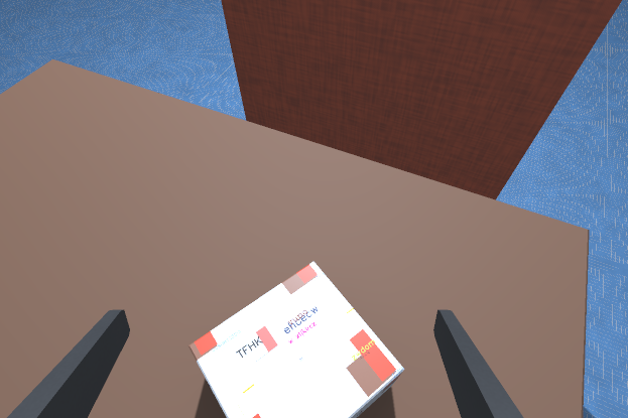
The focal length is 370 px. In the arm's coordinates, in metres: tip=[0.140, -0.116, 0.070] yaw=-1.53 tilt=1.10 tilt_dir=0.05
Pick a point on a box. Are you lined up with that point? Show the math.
Box: pixel (294, 366)
Going straight down, the gripper lands at: (295, 372)
Gap right in the image ≈ -0.001 m
Gap up in the image ≈ 0.002 m
Image right, in the arm's axes = (cos(yaw), sin(yaw)) = (cos(-1.53), sin(-1.53)) = (0.041, -0.999)
Image up, in the arm's axes = (-sin(yaw), cos(yaw)) = (0.999, 0.041)
Move = gap right * image right + gap up * image up = -0.001 * (0.041, -0.999) + 0.002 * (0.999, 0.041) = (0.002, 0.001) m
Goal = tip + move = (0.140, -0.116) + (0.002, 0.001) = (0.142, -0.115) m
Distance to move = sqrt(0.002^2 + 0.001^2) = 0.002 m
Lined up (within 0.02 m)? 0.002 < 0.02, so yes
